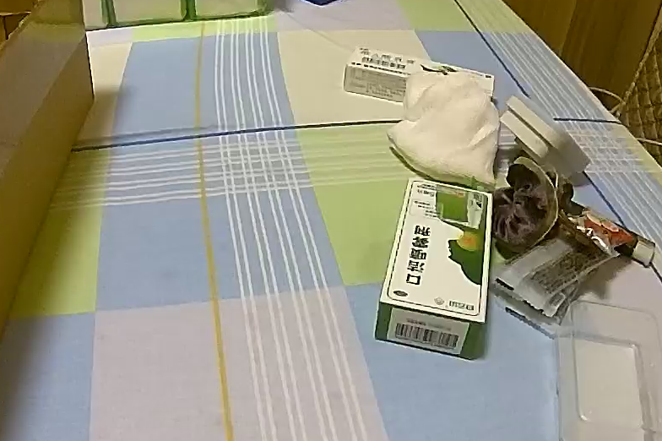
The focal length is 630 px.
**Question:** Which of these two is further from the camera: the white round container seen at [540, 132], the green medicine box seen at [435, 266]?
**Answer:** The white round container.

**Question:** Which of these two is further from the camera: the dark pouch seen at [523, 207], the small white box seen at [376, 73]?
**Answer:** The small white box.

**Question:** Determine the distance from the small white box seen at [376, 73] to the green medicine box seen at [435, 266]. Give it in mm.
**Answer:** About 238 mm.

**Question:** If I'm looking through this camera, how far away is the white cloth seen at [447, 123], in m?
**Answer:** About 0.447 m.

